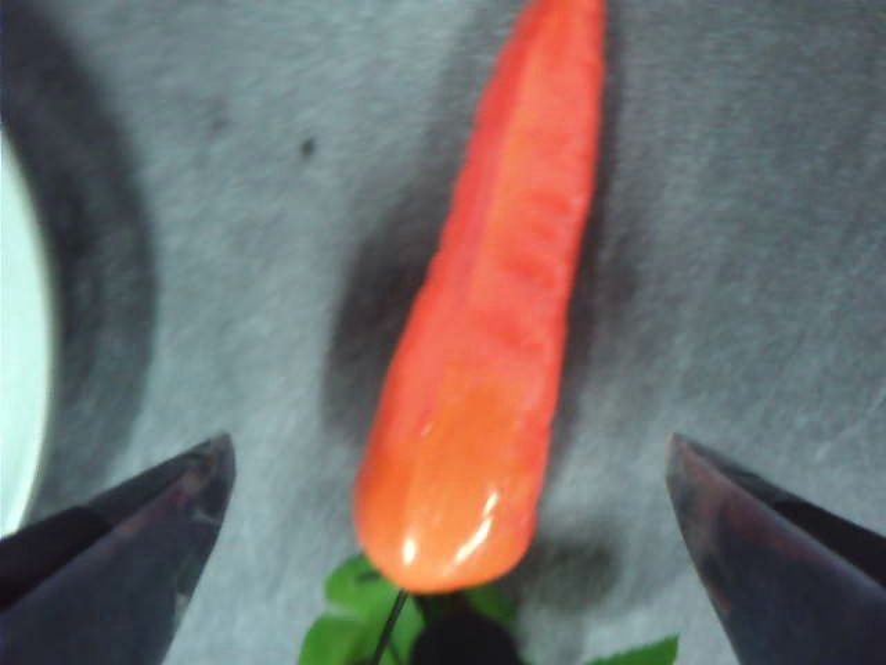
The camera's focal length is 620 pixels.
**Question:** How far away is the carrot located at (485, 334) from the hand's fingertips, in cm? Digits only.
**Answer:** 3

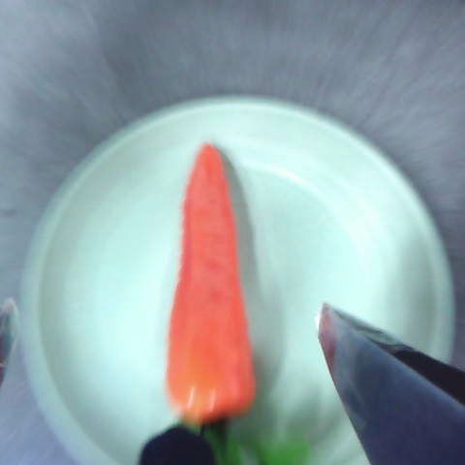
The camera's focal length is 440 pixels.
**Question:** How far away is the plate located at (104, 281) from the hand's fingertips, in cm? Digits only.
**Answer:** 12

